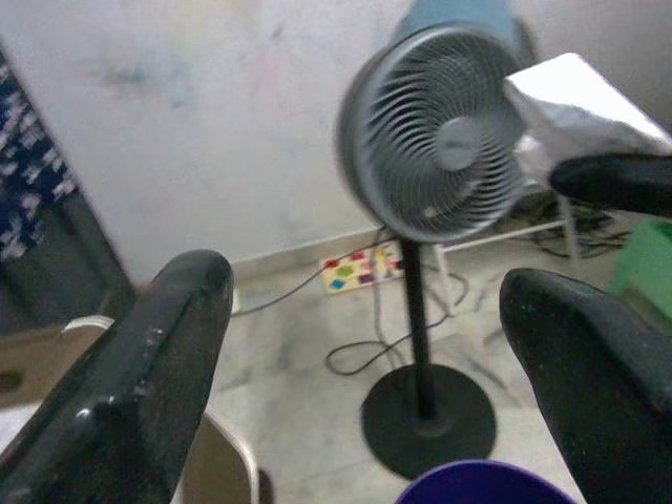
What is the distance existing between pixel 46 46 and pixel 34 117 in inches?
9.98

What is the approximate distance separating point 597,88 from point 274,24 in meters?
1.061

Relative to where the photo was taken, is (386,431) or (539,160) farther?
(386,431)

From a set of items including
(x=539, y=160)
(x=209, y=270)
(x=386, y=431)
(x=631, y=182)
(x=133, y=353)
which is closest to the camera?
(x=133, y=353)

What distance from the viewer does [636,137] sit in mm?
201

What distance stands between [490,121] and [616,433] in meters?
0.517

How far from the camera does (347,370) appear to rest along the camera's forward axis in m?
1.049

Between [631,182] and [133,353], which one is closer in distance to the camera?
[133,353]

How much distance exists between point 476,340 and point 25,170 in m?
1.074

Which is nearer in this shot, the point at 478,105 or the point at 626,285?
the point at 478,105

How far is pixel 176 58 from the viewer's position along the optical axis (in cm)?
108.2

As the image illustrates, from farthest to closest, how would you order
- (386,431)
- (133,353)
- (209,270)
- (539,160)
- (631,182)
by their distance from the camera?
(386,431) → (539,160) → (631,182) → (209,270) → (133,353)

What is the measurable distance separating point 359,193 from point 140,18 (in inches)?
34.43

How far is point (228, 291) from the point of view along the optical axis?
9.7 centimetres

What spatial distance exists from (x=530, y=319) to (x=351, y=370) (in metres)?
0.996

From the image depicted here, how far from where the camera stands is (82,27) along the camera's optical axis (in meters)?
1.004

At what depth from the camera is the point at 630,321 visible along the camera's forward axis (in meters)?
0.069

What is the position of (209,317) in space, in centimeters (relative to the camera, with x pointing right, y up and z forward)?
(-2.5, -1.3, 8.3)

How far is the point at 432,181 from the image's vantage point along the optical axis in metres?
0.526

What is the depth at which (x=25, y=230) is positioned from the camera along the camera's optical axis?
72.5 centimetres

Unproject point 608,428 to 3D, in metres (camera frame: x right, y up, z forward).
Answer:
(0.042, -0.027, 0.066)

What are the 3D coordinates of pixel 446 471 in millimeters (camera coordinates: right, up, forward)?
(142, -290, 560)

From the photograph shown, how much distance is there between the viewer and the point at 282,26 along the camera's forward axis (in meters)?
1.103
